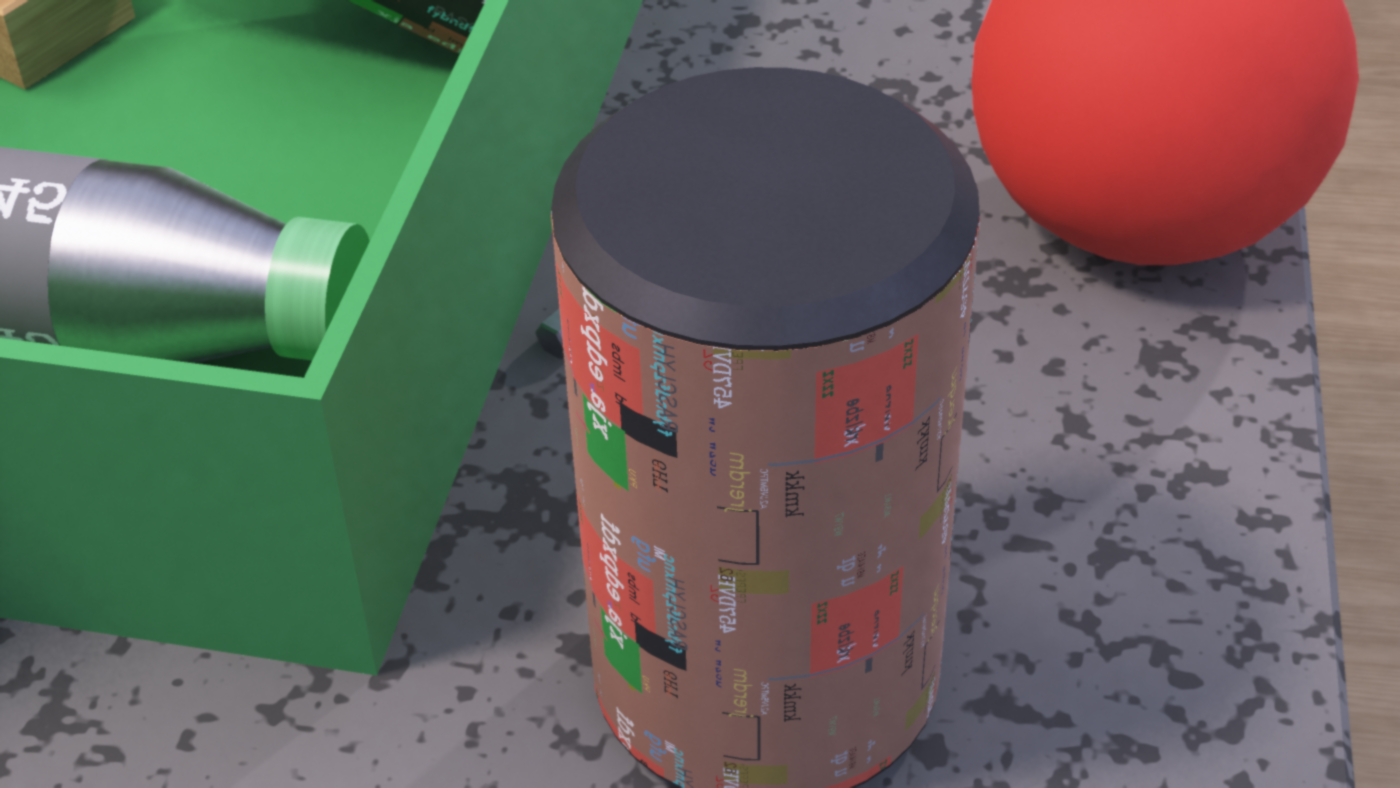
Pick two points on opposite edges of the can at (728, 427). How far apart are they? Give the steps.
Physical size ≈ 6.3 cm
Opposite edges: (571, 427), (961, 427)
Size in pixels = 961 - 571 = 390 px
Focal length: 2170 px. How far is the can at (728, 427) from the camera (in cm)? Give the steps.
Depth = focal length * physical size / size in pixels = 2170 * 6.3 / 390 = 35.1 cm
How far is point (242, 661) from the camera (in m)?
0.42
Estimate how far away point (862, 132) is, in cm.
34.0
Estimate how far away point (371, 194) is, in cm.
52.0
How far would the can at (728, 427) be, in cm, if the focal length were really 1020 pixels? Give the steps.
Depth = focal length * physical size / size in pixels = 1020 * 6.3 / 390 = 16.5 cm
